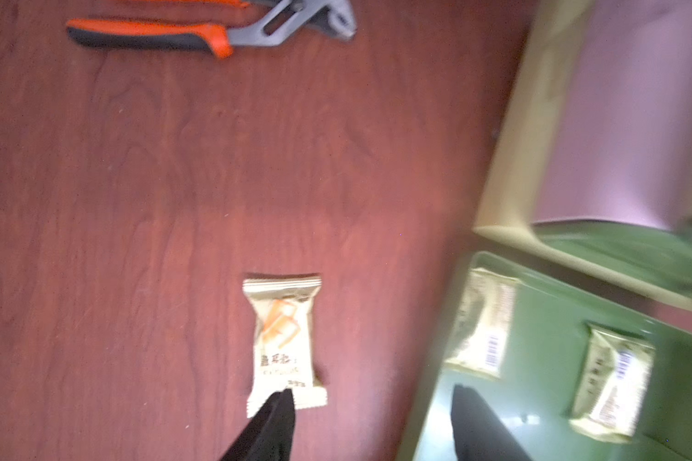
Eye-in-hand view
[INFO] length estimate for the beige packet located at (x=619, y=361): 3 inches.
